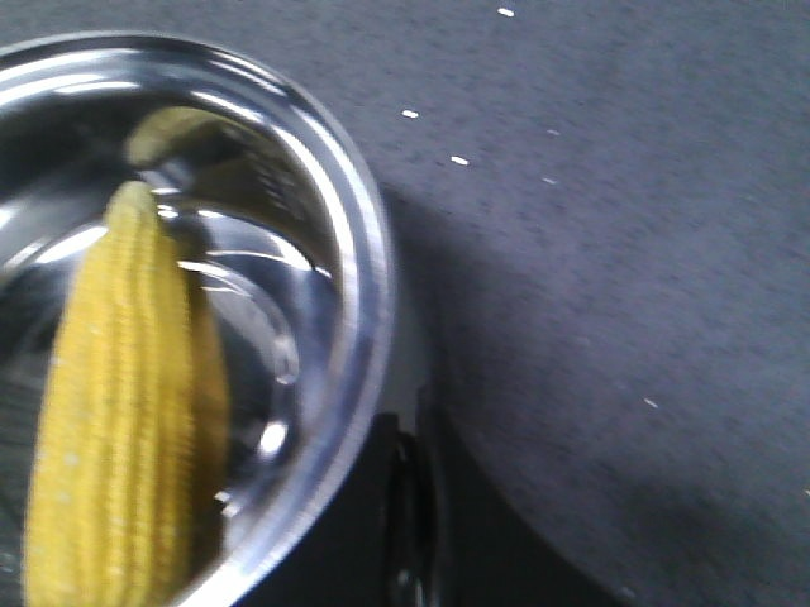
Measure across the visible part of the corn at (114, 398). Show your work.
Actual size ≈ 7.1 cm
Opposite edges: (46, 389), (227, 415)
Size in pixels = √((227 - 46)² + (415 - 389)²) = 183 px
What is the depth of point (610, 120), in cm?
35.3
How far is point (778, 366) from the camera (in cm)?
29.0
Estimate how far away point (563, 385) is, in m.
0.296
